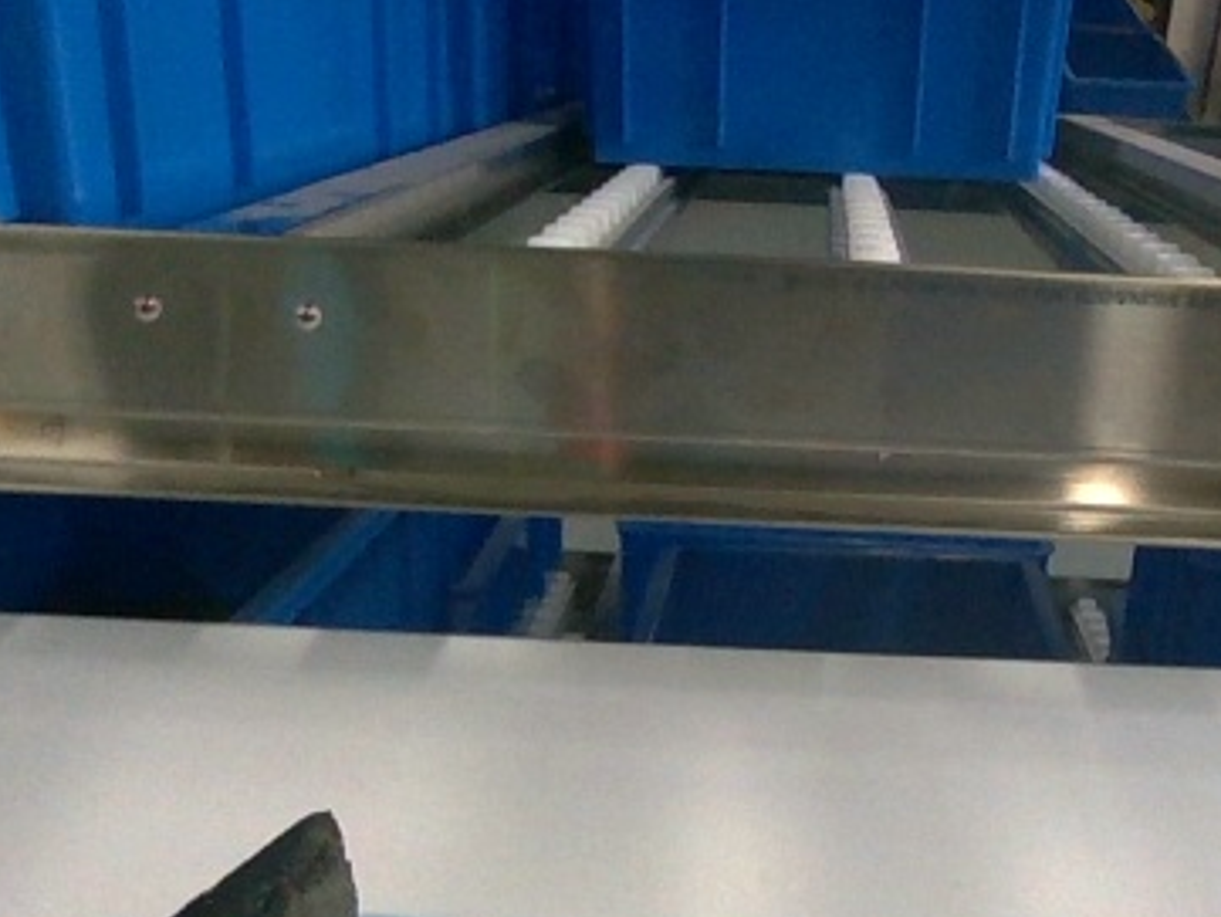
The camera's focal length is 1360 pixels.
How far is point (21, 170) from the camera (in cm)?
47.1
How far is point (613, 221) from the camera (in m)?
0.744
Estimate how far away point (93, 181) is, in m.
0.484
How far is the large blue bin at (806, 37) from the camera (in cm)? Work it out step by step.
True size ~ 32.3 cm
Opposite edges: (591, 27), (1061, 49)
Apparent size = sqrt((1061 - 591)**2 + (49 - 27)**2) = 471 px
Depth = focal length * true size / apparent size = 1360 * 32.3 / 471 = 93.3 cm
